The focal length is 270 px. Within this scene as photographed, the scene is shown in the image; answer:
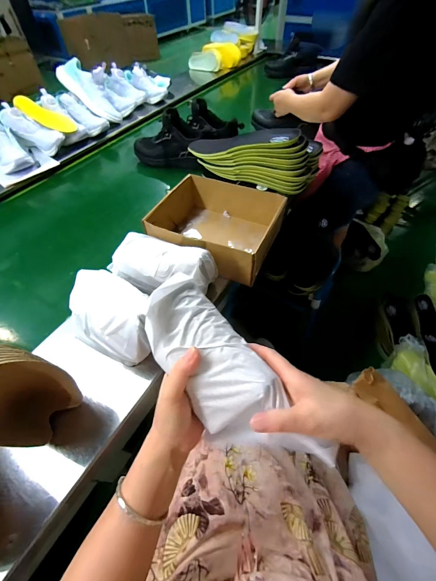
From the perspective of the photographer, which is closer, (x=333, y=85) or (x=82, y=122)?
(x=333, y=85)

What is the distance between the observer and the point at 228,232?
691 millimetres

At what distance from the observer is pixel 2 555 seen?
338 millimetres

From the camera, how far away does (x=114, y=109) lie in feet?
3.463

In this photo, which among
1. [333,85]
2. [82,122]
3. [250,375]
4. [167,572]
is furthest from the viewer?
[82,122]

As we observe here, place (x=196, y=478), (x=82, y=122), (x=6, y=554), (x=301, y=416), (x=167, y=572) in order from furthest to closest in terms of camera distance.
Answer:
(x=82, y=122)
(x=196, y=478)
(x=167, y=572)
(x=6, y=554)
(x=301, y=416)

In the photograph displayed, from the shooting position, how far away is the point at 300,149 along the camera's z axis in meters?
0.592

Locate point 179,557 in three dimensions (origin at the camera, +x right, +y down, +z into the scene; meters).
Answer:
(-0.055, 0.387, 0.387)

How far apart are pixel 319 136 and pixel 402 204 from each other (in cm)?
95.1

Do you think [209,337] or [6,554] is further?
[6,554]

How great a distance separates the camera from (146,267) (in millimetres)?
503

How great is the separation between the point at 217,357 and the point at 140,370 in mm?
249

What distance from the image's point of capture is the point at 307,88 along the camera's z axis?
35.20 inches

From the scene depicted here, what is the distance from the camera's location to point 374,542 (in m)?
0.593

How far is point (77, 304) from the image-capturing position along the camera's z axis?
470 millimetres

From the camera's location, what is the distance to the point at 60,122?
92.5 cm

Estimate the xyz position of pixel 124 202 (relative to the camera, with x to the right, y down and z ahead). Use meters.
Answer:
(-0.277, -0.259, 0.790)

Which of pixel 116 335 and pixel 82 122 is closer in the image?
pixel 116 335

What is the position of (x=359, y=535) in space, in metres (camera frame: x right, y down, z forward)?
(0.281, 0.487, 0.533)

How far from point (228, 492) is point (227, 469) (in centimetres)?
3.2

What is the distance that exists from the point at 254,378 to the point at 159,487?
153mm

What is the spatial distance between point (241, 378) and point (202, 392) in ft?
0.159

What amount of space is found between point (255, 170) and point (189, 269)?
1.102 ft
